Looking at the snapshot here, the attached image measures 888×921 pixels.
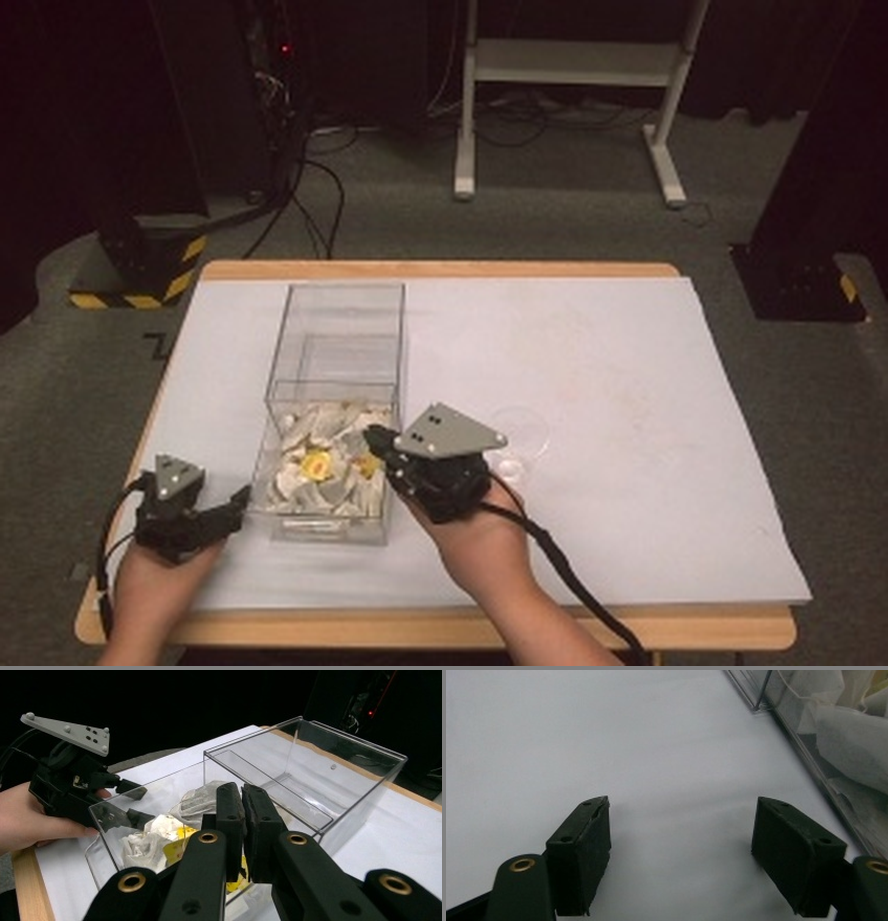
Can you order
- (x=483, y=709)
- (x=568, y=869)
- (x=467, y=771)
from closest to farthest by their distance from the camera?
(x=568, y=869), (x=467, y=771), (x=483, y=709)

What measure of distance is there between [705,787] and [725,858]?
0.035 metres

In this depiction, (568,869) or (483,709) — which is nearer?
(568,869)

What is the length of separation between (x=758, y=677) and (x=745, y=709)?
1.9 centimetres

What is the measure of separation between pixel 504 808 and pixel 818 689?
15.1 centimetres

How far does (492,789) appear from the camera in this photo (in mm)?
121

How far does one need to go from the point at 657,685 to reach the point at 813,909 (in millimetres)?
145

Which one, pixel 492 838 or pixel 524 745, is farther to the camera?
pixel 524 745

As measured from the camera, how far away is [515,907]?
49 mm

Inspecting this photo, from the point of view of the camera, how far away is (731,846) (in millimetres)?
110

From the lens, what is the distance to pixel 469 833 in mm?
110

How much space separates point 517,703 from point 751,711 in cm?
14.1

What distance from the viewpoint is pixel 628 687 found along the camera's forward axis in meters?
0.161

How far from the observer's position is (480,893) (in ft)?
0.293

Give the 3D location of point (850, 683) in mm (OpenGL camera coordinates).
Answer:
(69, 42, -99)

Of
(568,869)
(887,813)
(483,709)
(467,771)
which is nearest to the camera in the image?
(568,869)

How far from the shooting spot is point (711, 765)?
13.1 cm

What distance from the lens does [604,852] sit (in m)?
0.086

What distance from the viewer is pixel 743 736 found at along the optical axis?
14.2cm

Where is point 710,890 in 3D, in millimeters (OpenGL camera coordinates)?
(17, -38, -100)

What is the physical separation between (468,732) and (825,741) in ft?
0.607

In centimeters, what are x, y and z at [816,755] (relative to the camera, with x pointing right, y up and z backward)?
(7.1, 1.9, -12.5)

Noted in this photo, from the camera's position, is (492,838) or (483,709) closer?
(492,838)
